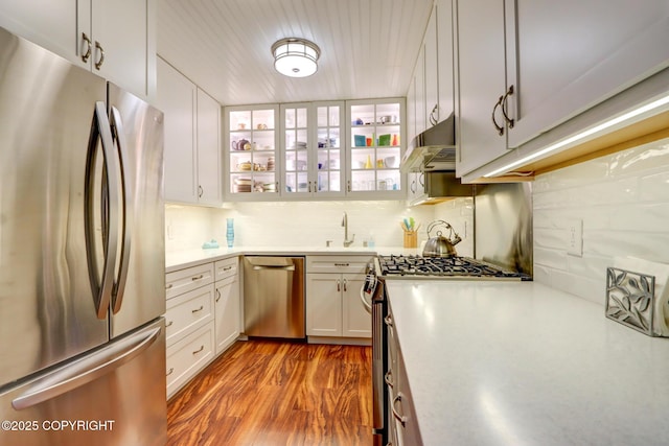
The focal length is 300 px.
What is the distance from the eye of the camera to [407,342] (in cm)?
69

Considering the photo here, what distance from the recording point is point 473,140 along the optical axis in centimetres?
110

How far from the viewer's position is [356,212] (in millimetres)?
3373

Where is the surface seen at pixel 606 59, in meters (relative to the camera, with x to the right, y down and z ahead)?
(0.41, -0.25, 0.45)

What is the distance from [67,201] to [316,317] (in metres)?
2.21

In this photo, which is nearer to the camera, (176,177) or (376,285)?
(376,285)

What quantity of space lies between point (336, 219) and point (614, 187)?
8.64 ft

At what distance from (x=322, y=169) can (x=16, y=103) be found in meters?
2.43

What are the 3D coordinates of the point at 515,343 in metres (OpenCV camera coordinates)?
(0.40, 0.26, 0.66)

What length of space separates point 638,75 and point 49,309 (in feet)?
4.82

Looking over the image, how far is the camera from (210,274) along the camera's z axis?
2.39 m

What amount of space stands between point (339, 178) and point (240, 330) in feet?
5.89

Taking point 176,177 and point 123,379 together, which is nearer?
point 123,379

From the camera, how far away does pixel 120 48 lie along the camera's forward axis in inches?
52.4

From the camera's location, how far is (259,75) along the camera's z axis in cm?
255

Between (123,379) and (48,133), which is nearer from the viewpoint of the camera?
(48,133)

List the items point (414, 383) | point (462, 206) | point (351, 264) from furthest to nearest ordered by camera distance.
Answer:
point (351, 264), point (462, 206), point (414, 383)

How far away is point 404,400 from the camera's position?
27.6 inches

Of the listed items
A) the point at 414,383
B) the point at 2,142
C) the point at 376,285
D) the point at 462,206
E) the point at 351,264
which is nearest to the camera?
the point at 414,383

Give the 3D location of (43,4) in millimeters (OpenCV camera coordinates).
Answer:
(-981, -737, 1020)

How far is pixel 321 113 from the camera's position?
10.3 ft

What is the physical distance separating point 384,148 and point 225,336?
234 centimetres

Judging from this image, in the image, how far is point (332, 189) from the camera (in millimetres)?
3154
